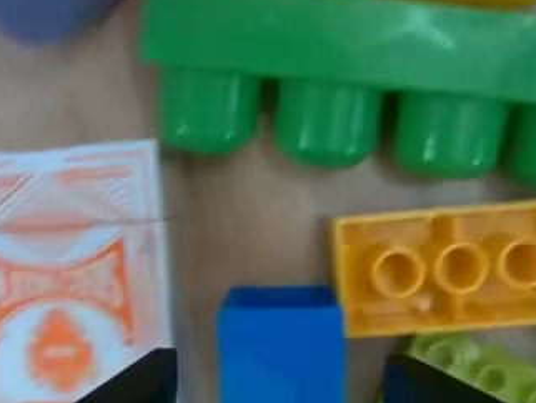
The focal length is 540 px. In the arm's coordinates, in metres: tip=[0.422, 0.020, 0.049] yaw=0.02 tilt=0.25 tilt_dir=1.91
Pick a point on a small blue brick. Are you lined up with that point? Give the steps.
Small blue brick: at (283, 388)
Going straight down, the gripper lands at: (281, 341)
Offset right in the image: about 0.001 m
Offset up in the image: about -0.013 m
Image right, in the arm's axes = (cos(yaw), sin(yaw)) = (cos(0.02), sin(0.02)) = (1.000, 0.020)
Image up, in the arm's axes = (-sin(yaw), cos(yaw)) = (-0.020, 1.000)
Move = offset right * image right + offset up * image up = 0.001 * (1.000, 0.020) + (-0.013) * (-0.020, 1.000) = (0.001, -0.013) m
Goal = tip + move = (0.422, 0.020) + (0.001, -0.013) = (0.423, 0.007) m
Length of the move = sqrt(0.001^2 + (-0.013)^2) = 0.013 m
Lined up (within 0.02 m)? 0.013 < 0.02, so yes
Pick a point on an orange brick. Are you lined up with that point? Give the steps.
Orange brick: at (463, 267)
Going straight down, the gripper lands at: (281, 341)
Offset right in the image: about 0.047 m
Offset up in the image: about 0.018 m
Image right, in the arm's axes = (cos(yaw), sin(yaw)) = (cos(0.02), sin(0.02)) = (1.000, 0.020)
Image up, in the arm's axes = (-sin(yaw), cos(yaw)) = (-0.020, 1.000)
Move = offset right * image right + offset up * image up = 0.047 * (1.000, 0.020) + 0.018 * (-0.020, 1.000) = (0.047, 0.019) m
Goal = tip + move = (0.422, 0.020) + (0.047, 0.019) = (0.469, 0.039) m
Length of the move = sqrt(0.047^2 + 0.019^2) = 0.051 m
Lined up (within 0.02 m)? 0.051 >= 0.02, so no
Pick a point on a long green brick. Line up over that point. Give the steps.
Long green brick: at (421, 79)
Going straight down, the gripper lands at: (281, 341)
Offset right in the image: about 0.031 m
Offset up in the image: about 0.063 m
Image right, in the arm's axes = (cos(yaw), sin(yaw)) = (cos(0.02), sin(0.02)) = (1.000, 0.020)
Image up, in the arm's axes = (-sin(yaw), cos(yaw)) = (-0.020, 1.000)
Move = offset right * image right + offset up * image up = 0.031 * (1.000, 0.020) + 0.063 * (-0.020, 1.000) = (0.030, 0.064) m
Goal = tip + move = (0.422, 0.020) + (0.030, 0.064) = (0.452, 0.084) m
Length of the move = sqrt(0.030^2 + 0.064^2) = 0.071 m
Lined up before the move (within 0.02 m)? 0.071 >= 0.02, so no
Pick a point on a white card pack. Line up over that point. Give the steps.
White card pack: at (55, 303)
Going straight down, the gripper lands at: (281, 341)
Offset right in the image: about -0.064 m
Offset up in the image: about 0.006 m
Image right, in the arm's axes = (cos(yaw), sin(yaw)) = (cos(0.02), sin(0.02)) = (1.000, 0.020)
Image up, in the arm's axes = (-sin(yaw), cos(yaw)) = (-0.020, 1.000)
Move = offset right * image right + offset up * image up = -0.064 * (1.000, 0.020) + 0.006 * (-0.020, 1.000) = (-0.064, 0.005) m
Goal = tip + move = (0.422, 0.020) + (-0.064, 0.005) = (0.358, 0.025) m
Length of the move = sqrt((-0.064)^2 + 0.005^2) = 0.064 m
Lined up before the move (within 0.02 m)? 0.064 >= 0.02, so no
